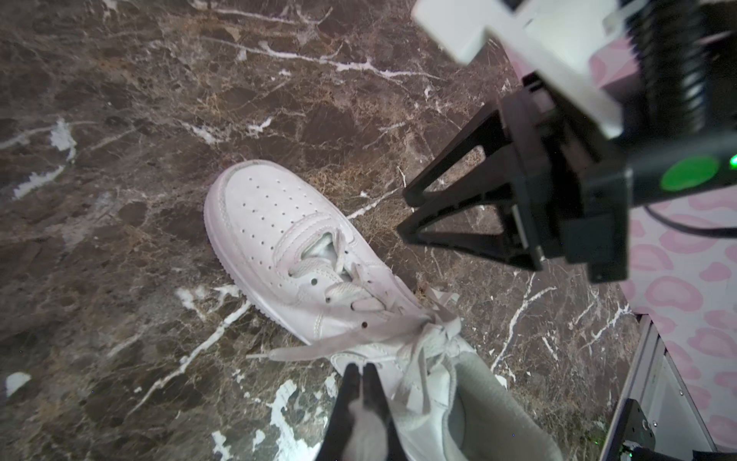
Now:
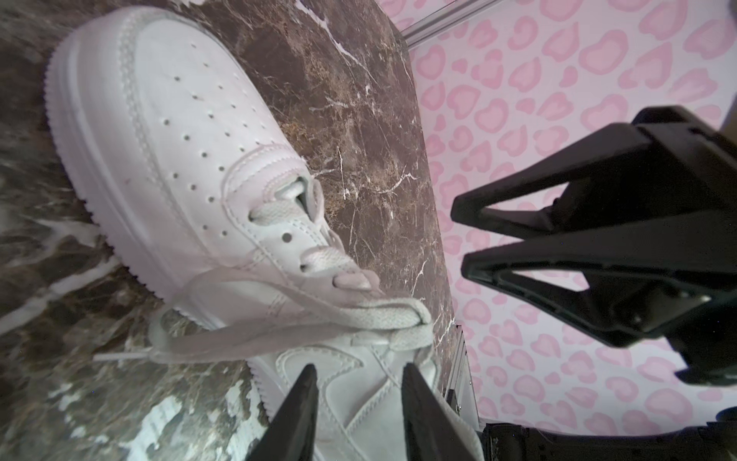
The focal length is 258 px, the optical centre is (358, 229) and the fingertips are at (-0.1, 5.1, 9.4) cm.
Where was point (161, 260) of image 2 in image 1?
[262, 301]
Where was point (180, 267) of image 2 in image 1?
[270, 305]
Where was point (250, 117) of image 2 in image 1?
[287, 206]
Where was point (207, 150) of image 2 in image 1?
[263, 240]
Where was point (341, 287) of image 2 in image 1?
[357, 310]
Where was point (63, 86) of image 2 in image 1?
[208, 223]
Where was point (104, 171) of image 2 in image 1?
[228, 261]
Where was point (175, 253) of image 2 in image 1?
[264, 298]
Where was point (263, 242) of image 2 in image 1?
[301, 287]
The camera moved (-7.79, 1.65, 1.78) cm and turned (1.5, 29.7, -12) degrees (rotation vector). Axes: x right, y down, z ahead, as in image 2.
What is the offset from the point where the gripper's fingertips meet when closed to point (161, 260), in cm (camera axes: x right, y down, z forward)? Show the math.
In image 1: (262, 301)
Lens distortion: small
With the camera's turn undone = (262, 301) rotated by (-1.5, -29.7, 12) degrees = (23, 294)
Shift in x = 23 − 161 = -138 px
Pixels from centre = 23 − 358 = -335 px
Depth = (focal length × move right − pixels from centre × move ahead) ÷ shift = (258 × (-7.79) − (-335) × 1.78) ÷ (-138) = (-2009.82 − (-596.3)) ÷ (-138) = -1413.52 ÷ (-138) = 10.2 cm
Right of the camera = (x − centre x) × depth ÷ focal length = (161 − 358) × 10.2 ÷ 258 = -7.8 cm
Down from the camera = (y − centre y) × depth ÷ focal length = (260 − 229) × 10.2 ÷ 258 = 1.2 cm
From the fingertips = (right, down, depth) − fingertips = (-7.8, 1.2, 10.2) − (-0.1, 5.1, 9.4) = (-7.7, -3.9, 0.8) cm
Between the fingers? no
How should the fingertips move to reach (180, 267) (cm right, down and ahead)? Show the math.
In image 1: (270, 305)
Lens distortion: small
With the camera's turn undone = (270, 305) rotated by (-1.5, -29.7, 12) degrees = (39, 301)
Shift in x = 39 − 180 = -141 px
Pixels from centre = 39 − 358 = -319 px
Depth = (focal length × move right − pixels from centre × move ahead) ÷ shift = (258 × (-7.79) − (-319) × 1.78) ÷ (-141) = (-2009.82 − (-567.82)) ÷ (-141) = -1442 ÷ (-141) = 10.2 cm
Right of the camera = (x − centre x) × depth ÷ focal length = (180 − 358) × 10.2 ÷ 258 = -7.0 cm
Down from the camera = (y − centre y) × depth ÷ focal length = (267 − 229) × 10.2 ÷ 258 = 1.5 cm
From the fingertips = (right, down, depth) − fingertips = (-7.0, 1.5, 10.2) − (-0.1, 5.1, 9.4) = (-6.9, -3.6, 0.8) cm
Between the fingers? no
